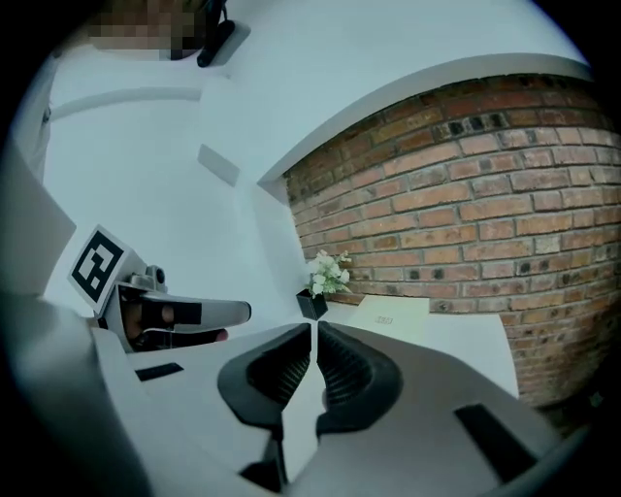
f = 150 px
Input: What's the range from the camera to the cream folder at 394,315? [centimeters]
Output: ~41.0 centimeters.
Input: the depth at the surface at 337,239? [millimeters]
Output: ~625 millimeters.
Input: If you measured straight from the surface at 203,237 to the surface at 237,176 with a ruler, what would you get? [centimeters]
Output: ~34.5 centimeters.
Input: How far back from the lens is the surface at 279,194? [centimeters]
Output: ~73.6 centimeters.
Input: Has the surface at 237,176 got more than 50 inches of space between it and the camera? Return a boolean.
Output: False
